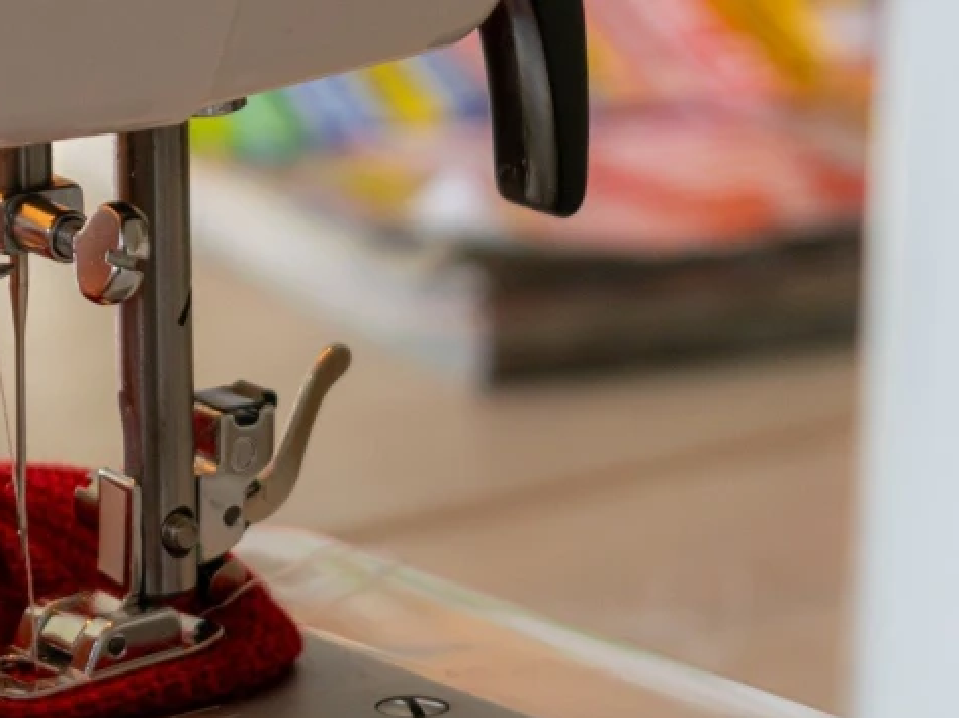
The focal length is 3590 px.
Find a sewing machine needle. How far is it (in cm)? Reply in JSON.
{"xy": [21, 411], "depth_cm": 33.2}
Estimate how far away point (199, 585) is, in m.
0.352
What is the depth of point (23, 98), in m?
0.290
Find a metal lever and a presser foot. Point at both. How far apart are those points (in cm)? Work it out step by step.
Metal lever: pixel (296, 435), depth ≈ 35.5 cm
Presser foot: pixel (69, 648), depth ≈ 34.2 cm
Offset in the image plane ≈ 3.0 cm
Depth offset = 35.5 - 34.2 = 1.3 cm
Total distance = sqrt(offset in the image plane^2 + depth offset^2) = sqrt(3.0^2 + 1.3^2) = 3.3 cm
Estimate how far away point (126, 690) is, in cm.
33.8
